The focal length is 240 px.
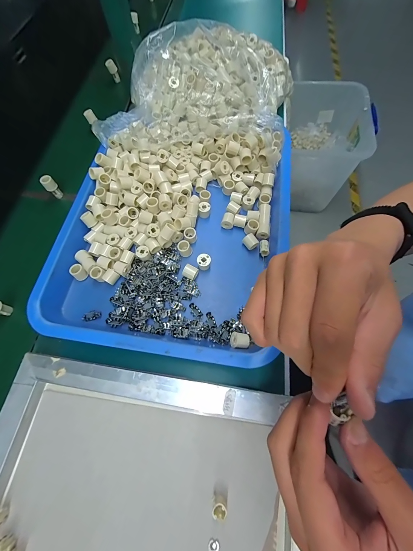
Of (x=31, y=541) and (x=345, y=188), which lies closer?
(x=31, y=541)

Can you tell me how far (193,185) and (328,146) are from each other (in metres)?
0.993

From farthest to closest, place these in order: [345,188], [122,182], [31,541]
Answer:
[345,188]
[122,182]
[31,541]

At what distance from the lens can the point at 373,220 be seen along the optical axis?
8.92 inches

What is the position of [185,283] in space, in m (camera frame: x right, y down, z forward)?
(-0.031, 0.011, 0.348)

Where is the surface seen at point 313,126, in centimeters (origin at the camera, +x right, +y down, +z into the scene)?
(58.1, -81.0, 128.1)

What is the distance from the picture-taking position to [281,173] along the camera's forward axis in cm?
39.6

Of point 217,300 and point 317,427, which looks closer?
point 317,427

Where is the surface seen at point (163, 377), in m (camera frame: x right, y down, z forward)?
(-0.053, 0.125, 0.289)

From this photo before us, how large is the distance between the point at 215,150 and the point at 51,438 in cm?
49.9

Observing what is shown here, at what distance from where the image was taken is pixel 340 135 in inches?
41.71

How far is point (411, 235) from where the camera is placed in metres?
0.213

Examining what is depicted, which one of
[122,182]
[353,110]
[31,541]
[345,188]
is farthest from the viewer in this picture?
[345,188]

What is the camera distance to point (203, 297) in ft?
1.122

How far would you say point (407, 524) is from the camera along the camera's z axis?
0.118 metres

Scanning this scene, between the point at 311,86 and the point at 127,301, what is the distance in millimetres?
1410

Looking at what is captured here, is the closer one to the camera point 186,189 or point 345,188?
point 186,189

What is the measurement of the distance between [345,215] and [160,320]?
1.348 meters

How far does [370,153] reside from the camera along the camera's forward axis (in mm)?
942

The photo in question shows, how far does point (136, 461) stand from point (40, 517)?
4.21 inches

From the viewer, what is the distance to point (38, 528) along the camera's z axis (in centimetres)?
25.7

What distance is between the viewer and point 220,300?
1.113 ft

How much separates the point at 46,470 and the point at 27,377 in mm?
111
